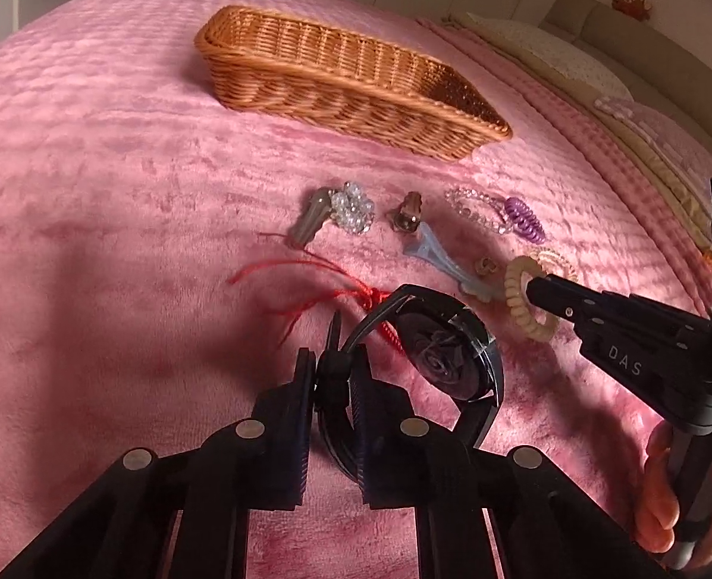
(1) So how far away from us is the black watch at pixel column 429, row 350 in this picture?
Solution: ~12.7 cm
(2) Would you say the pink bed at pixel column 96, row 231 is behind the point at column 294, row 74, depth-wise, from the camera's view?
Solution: no
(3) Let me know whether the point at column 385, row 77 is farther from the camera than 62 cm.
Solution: no
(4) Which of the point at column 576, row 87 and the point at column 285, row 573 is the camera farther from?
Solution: the point at column 576, row 87
